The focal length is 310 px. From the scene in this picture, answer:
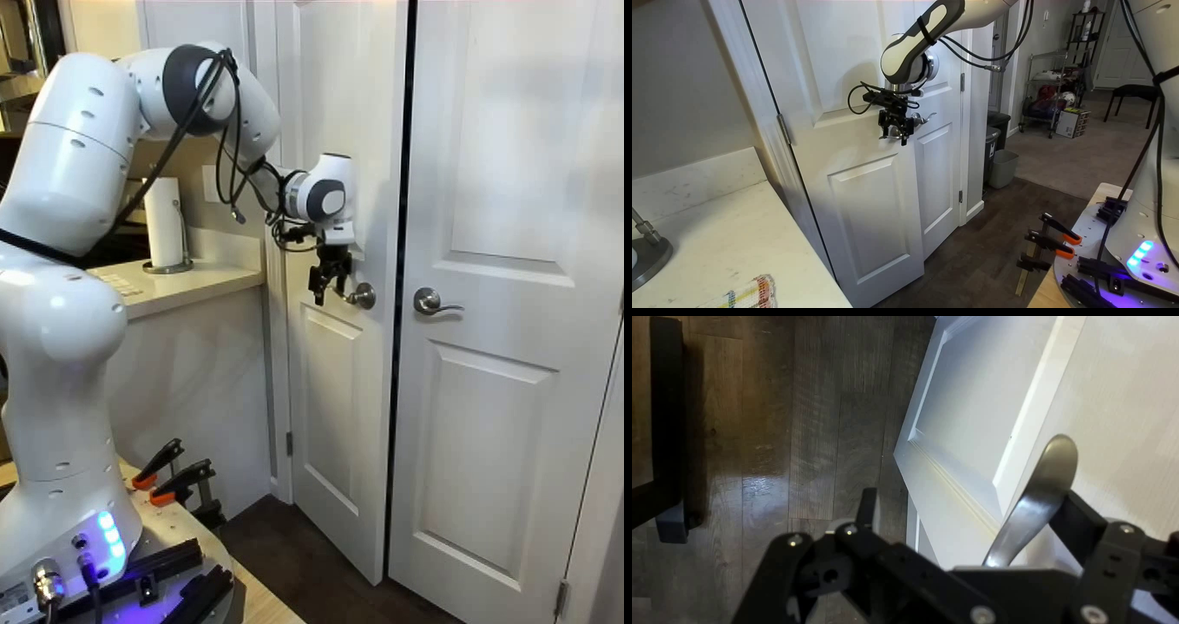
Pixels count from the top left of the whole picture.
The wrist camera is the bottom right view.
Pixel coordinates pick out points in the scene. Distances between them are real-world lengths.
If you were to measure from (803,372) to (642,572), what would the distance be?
0.896 m

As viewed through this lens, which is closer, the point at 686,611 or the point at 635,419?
the point at 635,419

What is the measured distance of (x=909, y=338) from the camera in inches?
40.05

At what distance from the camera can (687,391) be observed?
0.980 metres

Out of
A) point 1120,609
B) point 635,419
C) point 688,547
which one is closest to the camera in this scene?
point 1120,609

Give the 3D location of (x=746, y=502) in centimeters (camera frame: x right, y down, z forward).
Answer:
(-55.4, 11.0, 107.9)

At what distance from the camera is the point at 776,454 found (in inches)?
41.56

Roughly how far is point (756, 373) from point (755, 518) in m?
0.487

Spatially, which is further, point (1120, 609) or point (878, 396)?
point (878, 396)

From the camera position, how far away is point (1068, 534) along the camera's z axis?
0.142m

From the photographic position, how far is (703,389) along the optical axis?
0.984 metres

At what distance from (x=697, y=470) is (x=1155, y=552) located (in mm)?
1212

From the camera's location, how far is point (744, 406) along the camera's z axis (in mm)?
1008

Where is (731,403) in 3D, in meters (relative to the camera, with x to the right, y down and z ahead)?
(-0.560, -0.214, 1.002)

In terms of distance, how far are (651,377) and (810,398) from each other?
427 mm

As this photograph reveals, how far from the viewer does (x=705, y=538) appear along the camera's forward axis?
1091 mm

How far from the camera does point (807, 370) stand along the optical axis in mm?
1004
